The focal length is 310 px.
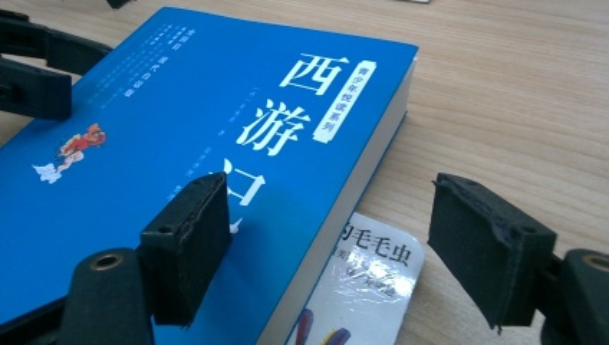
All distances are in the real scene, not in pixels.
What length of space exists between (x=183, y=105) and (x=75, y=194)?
0.06 meters

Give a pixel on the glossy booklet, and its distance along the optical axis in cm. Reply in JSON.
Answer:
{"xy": [366, 276], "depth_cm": 11.9}

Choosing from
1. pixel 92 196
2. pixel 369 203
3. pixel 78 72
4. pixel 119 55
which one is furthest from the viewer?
pixel 78 72

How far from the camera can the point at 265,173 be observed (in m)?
0.11

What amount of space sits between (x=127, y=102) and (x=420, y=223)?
150 mm

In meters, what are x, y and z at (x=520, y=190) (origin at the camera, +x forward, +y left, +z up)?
(0.135, -0.095, -0.008)

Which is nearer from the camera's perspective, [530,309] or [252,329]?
[530,309]

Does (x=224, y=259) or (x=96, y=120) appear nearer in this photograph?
(x=224, y=259)

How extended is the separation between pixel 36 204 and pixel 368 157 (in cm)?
13.7

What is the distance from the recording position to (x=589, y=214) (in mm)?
124

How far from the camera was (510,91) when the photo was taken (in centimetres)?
16.3

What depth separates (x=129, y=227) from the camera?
0.333ft

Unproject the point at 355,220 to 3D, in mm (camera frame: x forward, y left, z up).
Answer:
(132, -22, -20)

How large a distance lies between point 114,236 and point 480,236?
0.350ft

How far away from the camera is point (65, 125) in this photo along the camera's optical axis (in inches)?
6.02

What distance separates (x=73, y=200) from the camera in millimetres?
125

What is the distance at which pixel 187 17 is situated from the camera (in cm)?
18.6

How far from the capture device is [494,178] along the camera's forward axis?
0.14 m
